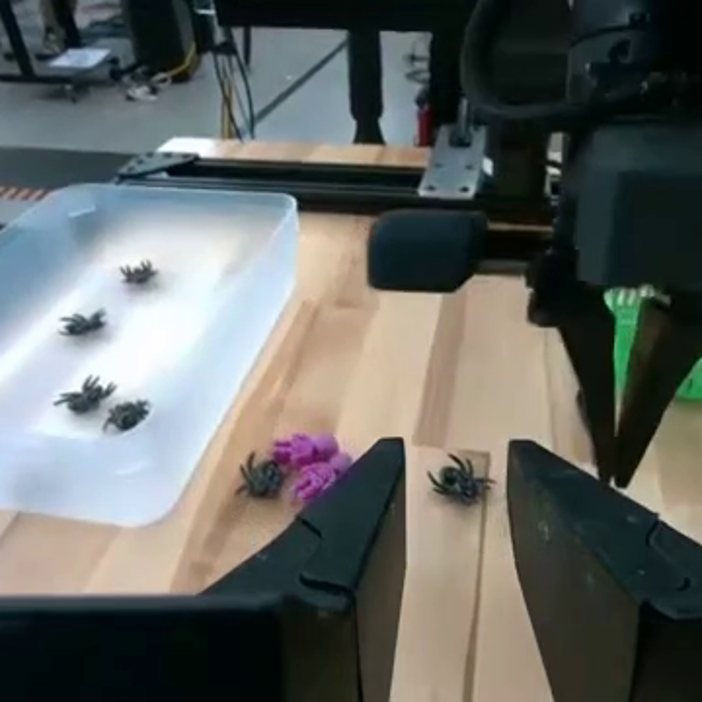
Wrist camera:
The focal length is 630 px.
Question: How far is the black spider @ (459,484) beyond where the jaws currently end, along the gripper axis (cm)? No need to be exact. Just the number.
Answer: 18

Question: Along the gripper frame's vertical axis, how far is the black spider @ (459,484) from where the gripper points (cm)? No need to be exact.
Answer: down 11

